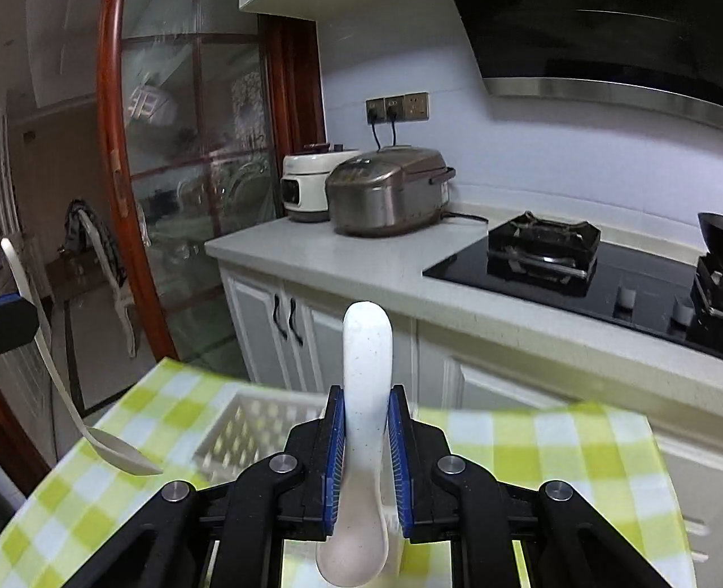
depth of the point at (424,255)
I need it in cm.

Somewhere near 71.0 cm.

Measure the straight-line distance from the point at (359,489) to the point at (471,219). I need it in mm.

approx 969 mm

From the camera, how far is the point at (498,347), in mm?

484 mm from the camera.

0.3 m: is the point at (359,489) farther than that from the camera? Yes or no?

no

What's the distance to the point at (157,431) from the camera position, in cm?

Roughly 41.4 cm.

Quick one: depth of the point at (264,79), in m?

It's roughly 1.212 m from the lens.

